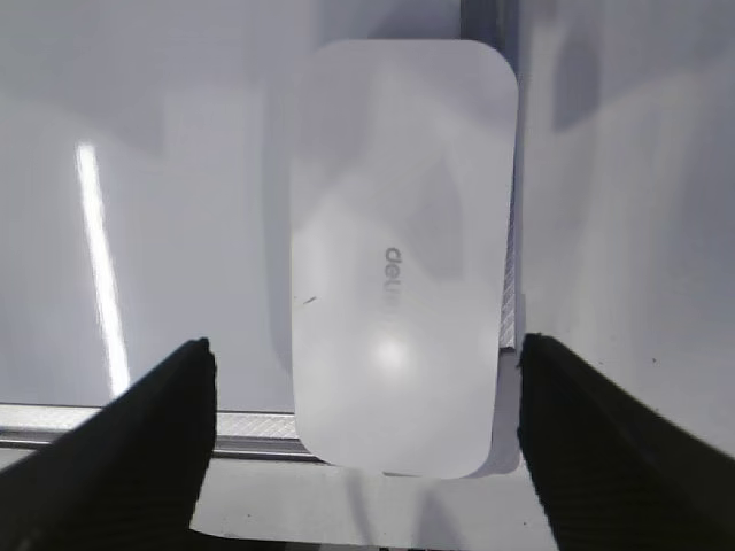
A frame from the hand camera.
pixel [579, 486] camera range = 9 cm
pixel [423, 292] → pixel [265, 421] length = 9 cm
pixel [613, 366] vs pixel [423, 292] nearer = pixel [423, 292]
camera-nearest of the eraser at [396, 254] and pixel [219, 351] = the eraser at [396, 254]
pixel [694, 95] observed depth = 18 cm
